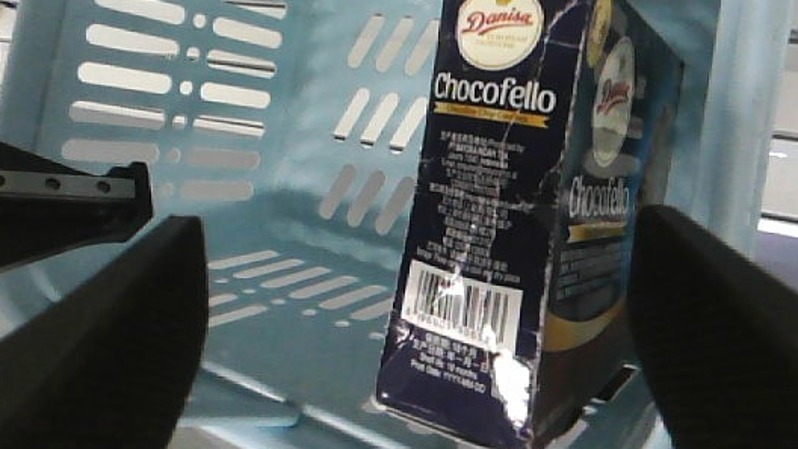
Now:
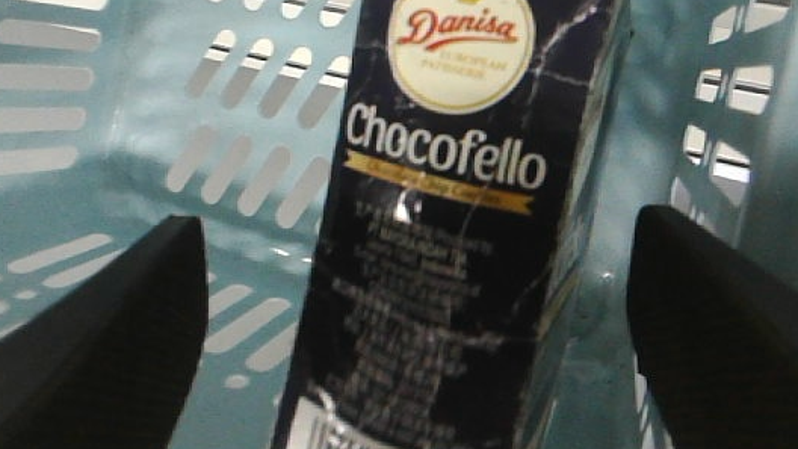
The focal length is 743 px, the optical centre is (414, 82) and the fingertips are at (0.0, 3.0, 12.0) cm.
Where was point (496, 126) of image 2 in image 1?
[522, 74]
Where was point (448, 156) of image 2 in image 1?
[493, 95]
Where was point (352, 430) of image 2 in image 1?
[444, 272]
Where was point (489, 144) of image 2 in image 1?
[518, 85]
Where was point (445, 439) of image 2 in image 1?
[500, 270]
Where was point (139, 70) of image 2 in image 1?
[298, 124]
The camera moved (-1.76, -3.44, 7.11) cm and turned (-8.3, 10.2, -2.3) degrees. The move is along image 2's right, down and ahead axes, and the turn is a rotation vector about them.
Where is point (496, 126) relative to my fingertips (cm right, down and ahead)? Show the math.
In image 1: (522, 74)
Lens distortion: small
Without the rotation = (522, 74) rotated by (8.3, -10.2, 2.3) degrees = (392, -32)
Parallax in y = -32 - 126 = -158 px
Pixels from centre = -32 - 82 = -114 px
Depth = (focal length · move down - pixels from centre · move ahead) / parallax = (743 · (-3.44) - (-114) · 7.11) / (-158) = (-2555.92 - (-810.54)) / (-158) = -1745.38 / (-158) = 11.0 cm
Right of the camera = (x - centre x) · depth / focal length = (496 - 414) · 11.0 / 743 = 1.2 cm
Down from the camera = (y - centre y) · depth / focal length = (126 - 82) · 11.0 / 743 = 0.7 cm
From the fingertips = (right, down, depth) - fingertips = (1.2, 0.7, 11.0) - (0.0, 3.0, 12.0) = (1.2, -2.3, -1.0) cm
Between the fingers? no
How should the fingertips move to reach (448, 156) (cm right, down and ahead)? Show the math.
In image 1: (493, 95)
Lens distortion: small
Without the rotation = (493, 95) rotated by (8.3, -10.2, 2.3) degrees = (362, -13)
Parallax in y = -13 - 156 = -169 px
Pixels from centre = -13 - 82 = -95 px
Depth = (focal length · move down - pixels from centre · move ahead) / parallax = (743 · (-3.44) - (-95) · 7.11) / (-169) = (-2555.92 - (-675.45)) / (-169) = -1880.47 / (-169) = 11.1 cm
Right of the camera = (x - centre x) · depth / focal length = (448 - 414) · 11.1 / 743 = 0.5 cm
Down from the camera = (y - centre y) · depth / focal length = (156 - 82) · 11.1 / 743 = 1.1 cm
From the fingertips = (right, down, depth) - fingertips = (0.5, 1.1, 11.1) - (0.0, 3.0, 12.0) = (0.5, -1.9, -0.9) cm
Between the fingers? no
